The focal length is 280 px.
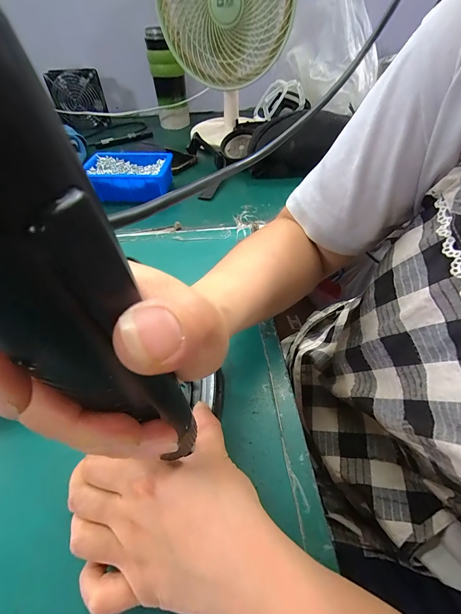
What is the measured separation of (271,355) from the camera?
289 mm

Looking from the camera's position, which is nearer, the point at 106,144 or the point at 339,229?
the point at 339,229

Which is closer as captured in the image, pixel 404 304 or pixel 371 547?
pixel 404 304

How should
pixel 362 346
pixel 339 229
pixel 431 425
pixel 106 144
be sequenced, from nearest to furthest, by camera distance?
1. pixel 431 425
2. pixel 339 229
3. pixel 362 346
4. pixel 106 144

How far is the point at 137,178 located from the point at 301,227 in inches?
12.81

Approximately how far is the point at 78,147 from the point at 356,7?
0.643 m

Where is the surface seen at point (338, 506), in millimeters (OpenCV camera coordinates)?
(136, 251, 356)

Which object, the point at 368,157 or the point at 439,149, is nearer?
the point at 439,149

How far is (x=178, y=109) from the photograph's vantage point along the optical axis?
0.742 meters

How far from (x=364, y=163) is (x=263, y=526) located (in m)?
0.264

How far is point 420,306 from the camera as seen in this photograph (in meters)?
0.218

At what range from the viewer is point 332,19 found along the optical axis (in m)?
0.601

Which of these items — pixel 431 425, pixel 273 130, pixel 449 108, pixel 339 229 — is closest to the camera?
pixel 449 108

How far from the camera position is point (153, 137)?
73.4 centimetres

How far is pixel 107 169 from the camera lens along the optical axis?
52.4 cm

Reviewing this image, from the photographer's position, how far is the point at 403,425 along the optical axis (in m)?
0.239

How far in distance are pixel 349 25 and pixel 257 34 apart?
0.233 meters

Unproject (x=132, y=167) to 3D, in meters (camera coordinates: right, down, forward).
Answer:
(-0.185, -0.264, 0.537)

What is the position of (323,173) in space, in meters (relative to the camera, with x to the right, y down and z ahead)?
(0.084, -0.120, 0.256)

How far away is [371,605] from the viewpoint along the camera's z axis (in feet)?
0.476

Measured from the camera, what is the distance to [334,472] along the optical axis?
0.320m

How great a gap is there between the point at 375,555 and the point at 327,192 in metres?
0.405

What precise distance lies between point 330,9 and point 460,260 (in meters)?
0.713
